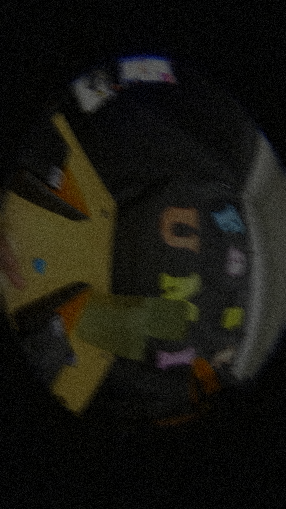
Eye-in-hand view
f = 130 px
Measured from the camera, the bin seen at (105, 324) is 30 cm away.
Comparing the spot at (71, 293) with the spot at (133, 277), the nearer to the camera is the spot at (71, 293).
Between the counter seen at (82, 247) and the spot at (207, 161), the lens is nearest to the counter seen at (82, 247).
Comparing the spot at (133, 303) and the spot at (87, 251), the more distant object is the spot at (87, 251).
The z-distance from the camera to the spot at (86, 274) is 43 cm.
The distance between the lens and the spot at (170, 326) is 43 cm.
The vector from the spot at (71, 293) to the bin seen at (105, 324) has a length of 26 cm.
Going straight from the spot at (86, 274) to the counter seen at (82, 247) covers 10 cm.
